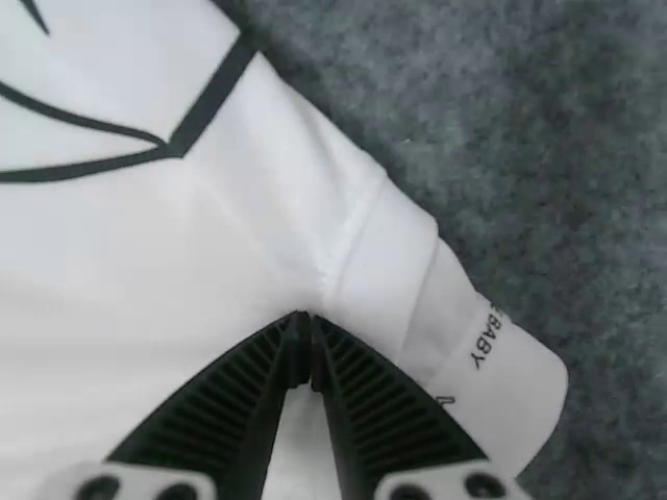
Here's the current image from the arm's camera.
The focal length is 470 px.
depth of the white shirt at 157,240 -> ~4.4 in
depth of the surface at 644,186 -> ~5.2 in
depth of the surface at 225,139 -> ~4.4 in
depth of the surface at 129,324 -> ~4.4 in
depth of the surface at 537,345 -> ~5.4 in
